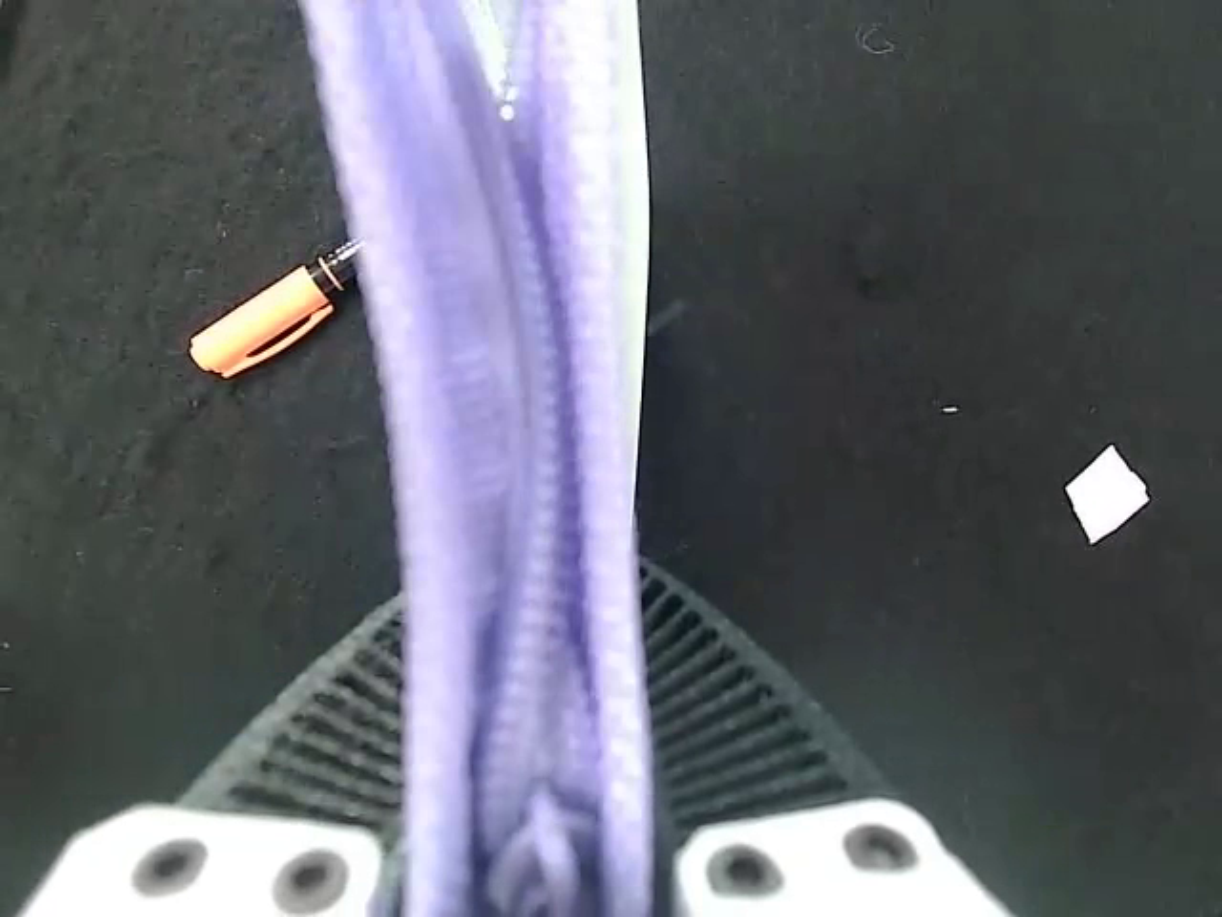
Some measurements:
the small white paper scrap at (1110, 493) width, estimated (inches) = 0.9
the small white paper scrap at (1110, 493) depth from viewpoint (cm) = 26.2
